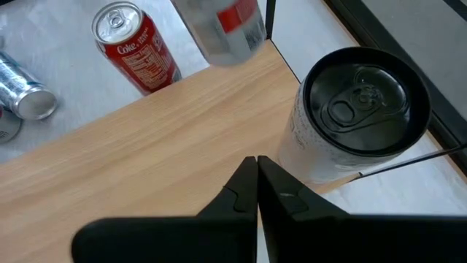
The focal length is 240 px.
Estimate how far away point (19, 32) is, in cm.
41.0
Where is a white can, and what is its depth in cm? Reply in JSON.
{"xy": [224, 24], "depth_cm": 16.5}
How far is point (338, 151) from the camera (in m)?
0.11
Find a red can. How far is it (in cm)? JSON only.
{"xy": [130, 43], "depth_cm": 23.5}
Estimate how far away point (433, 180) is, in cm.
27.7
